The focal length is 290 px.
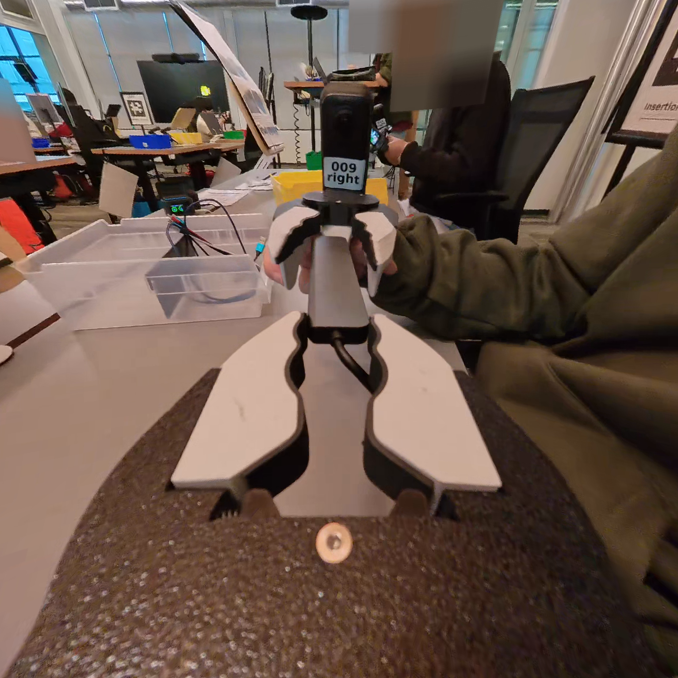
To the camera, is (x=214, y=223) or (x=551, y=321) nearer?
(x=551, y=321)

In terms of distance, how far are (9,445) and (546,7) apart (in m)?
6.064

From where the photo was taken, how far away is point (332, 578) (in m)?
0.045

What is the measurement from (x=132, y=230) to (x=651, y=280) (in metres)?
0.704

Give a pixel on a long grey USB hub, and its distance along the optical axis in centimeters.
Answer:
(337, 290), 15.0 centimeters

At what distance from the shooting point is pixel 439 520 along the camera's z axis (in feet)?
0.170

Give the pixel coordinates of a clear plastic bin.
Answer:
(157, 286)

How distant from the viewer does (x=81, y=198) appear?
4.322 meters

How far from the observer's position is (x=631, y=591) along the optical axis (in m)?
0.188

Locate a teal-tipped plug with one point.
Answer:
(260, 245)

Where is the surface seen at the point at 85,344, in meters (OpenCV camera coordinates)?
(-0.340, 0.007, 0.390)

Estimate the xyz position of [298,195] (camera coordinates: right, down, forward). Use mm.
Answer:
(-105, -364, 749)

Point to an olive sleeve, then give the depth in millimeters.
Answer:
(517, 286), 354 millimeters

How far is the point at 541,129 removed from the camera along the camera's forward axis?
3.592 ft

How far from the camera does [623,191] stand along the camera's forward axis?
30.3cm

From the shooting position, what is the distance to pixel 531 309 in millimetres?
357

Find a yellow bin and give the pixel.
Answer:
(289,184)

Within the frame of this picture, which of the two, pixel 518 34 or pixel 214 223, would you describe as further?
pixel 518 34

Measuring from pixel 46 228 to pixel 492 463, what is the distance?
271.6 centimetres

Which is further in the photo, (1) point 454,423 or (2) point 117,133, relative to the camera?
(2) point 117,133

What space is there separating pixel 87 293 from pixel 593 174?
13.923 feet

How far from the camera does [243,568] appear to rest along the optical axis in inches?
1.79
